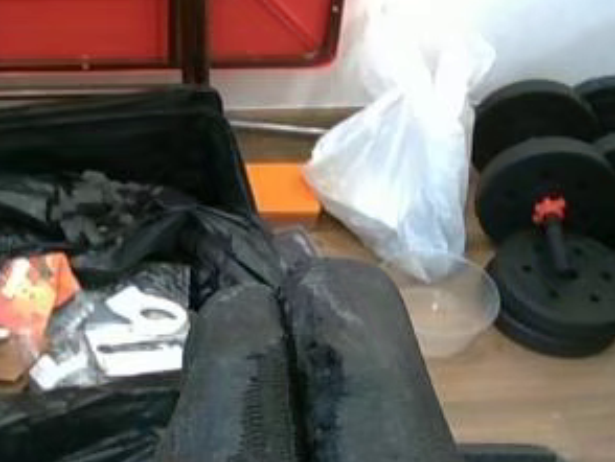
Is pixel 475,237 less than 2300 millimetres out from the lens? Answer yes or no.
yes
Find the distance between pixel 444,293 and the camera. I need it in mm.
1252 millimetres
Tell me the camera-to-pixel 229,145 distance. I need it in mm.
1045 millimetres
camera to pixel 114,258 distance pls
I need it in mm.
989 millimetres
